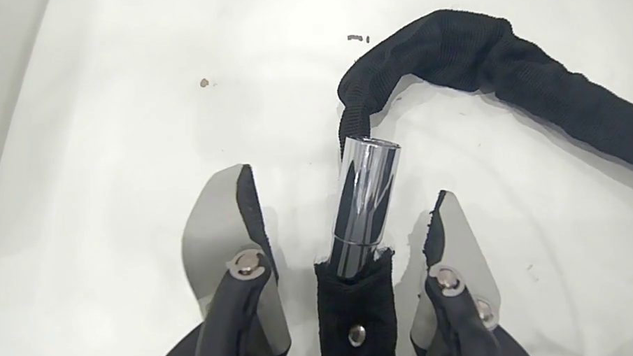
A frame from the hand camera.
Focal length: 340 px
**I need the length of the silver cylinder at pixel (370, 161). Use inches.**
around 1.9 in

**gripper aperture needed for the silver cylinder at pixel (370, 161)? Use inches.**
Somewhere near 0.6 in.

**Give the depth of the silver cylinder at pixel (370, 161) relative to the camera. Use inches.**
It's about 4.2 in away.

